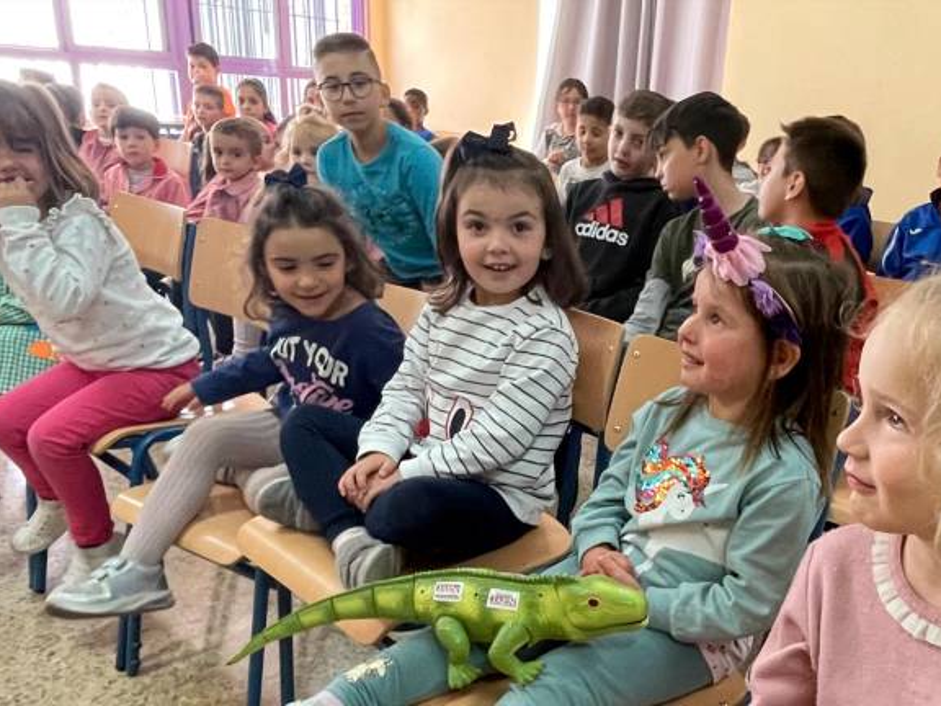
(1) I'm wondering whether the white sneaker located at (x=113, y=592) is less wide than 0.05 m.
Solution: No
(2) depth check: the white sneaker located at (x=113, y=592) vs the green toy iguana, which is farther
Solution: The white sneaker
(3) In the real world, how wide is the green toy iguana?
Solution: Roughly 0.11 m
